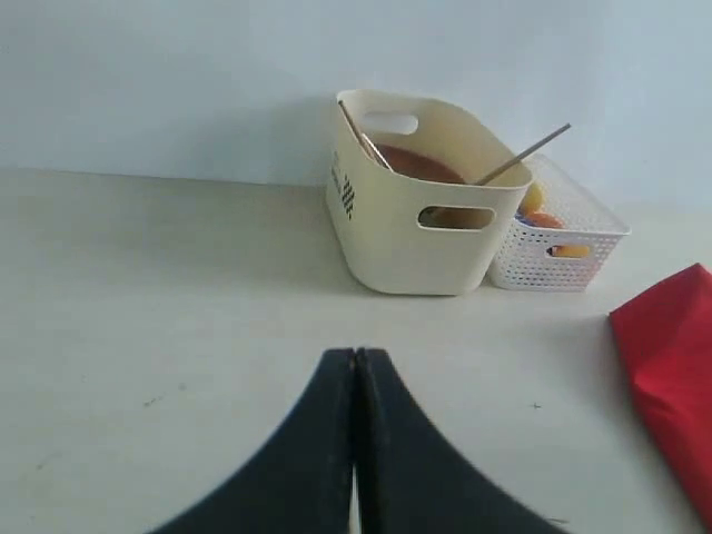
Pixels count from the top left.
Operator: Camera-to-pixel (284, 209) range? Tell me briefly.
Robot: 26.6 in.
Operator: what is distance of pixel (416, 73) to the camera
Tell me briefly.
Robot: About 26.5 in from the camera.
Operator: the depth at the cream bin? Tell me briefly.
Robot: Maybe 19.6 in.
